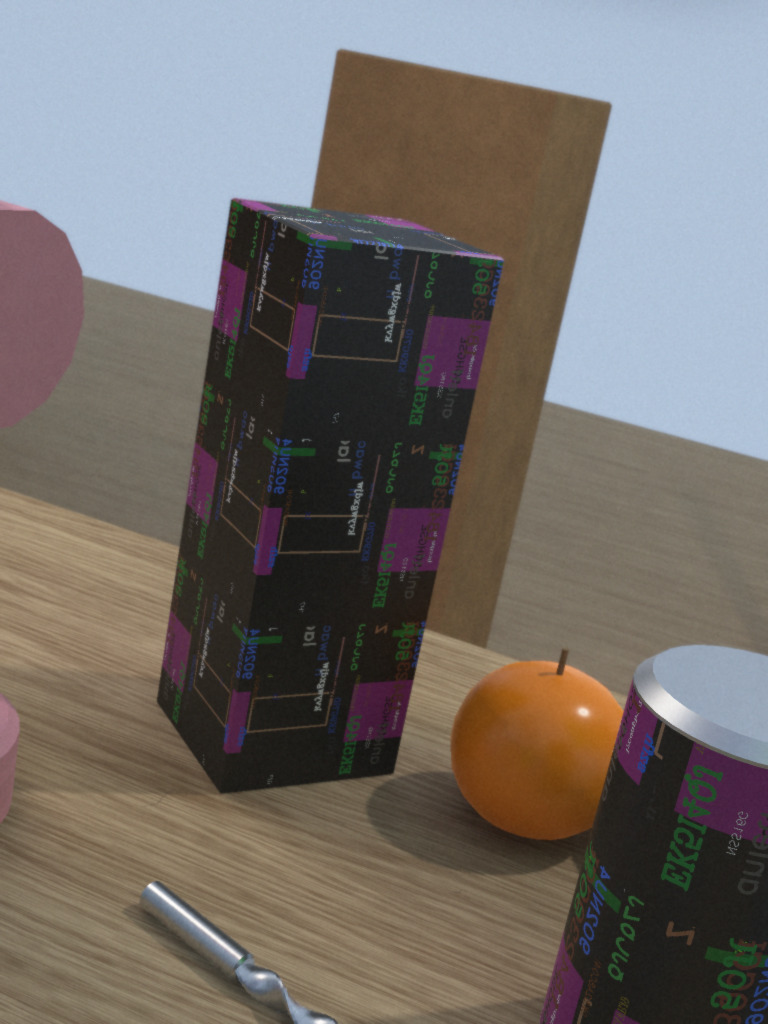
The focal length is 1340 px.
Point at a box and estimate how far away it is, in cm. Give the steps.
Position in the image: (320, 490)
Endpoints: (285, 785), (369, 215)
Size in the image = sqrt((369 - 285)^2 + (785 - 215)^2) = 576 px
Physical size ≈ 21.2 cm
Depth = focal length * physical size / size in the image = 1340 * 21.2 / 576 = 49.3 cm
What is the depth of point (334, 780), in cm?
50.7
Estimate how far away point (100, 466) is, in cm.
341.3
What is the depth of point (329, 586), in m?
0.472
